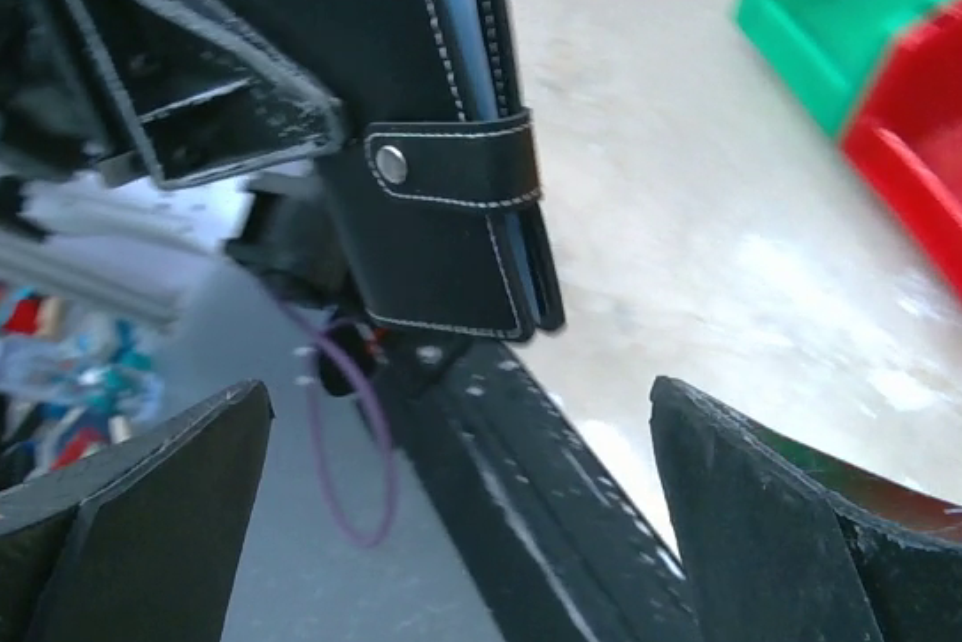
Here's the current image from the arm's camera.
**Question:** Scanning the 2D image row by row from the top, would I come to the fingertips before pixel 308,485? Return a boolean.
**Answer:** True

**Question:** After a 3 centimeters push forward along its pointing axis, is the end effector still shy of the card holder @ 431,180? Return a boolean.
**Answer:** True

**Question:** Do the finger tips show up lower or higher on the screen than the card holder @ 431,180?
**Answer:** Lower

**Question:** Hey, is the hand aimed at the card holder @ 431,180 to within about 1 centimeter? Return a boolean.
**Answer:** False

